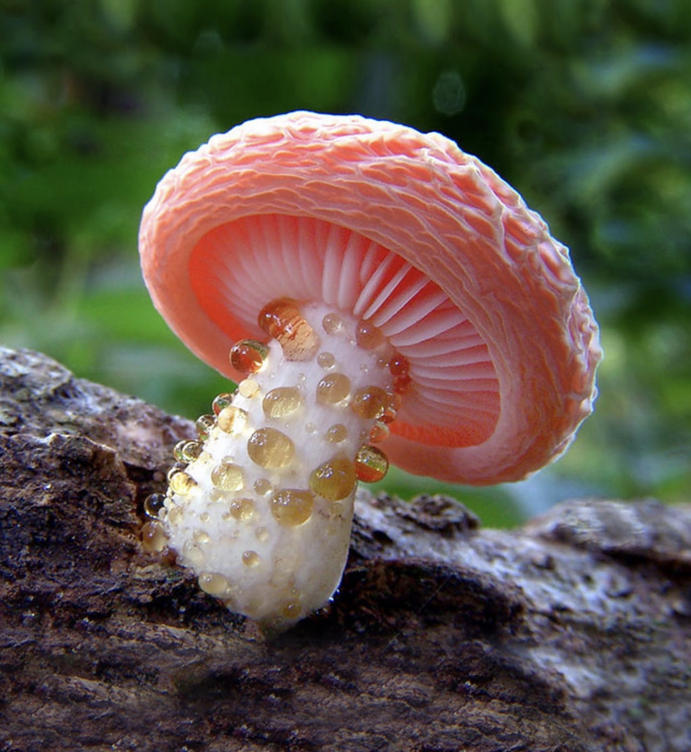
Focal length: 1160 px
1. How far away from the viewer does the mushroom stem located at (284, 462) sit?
~9 centimeters
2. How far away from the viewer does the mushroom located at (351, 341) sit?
~9 centimeters
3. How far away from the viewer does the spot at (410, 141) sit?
~8 centimeters
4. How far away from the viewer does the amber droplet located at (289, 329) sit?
~9 centimeters
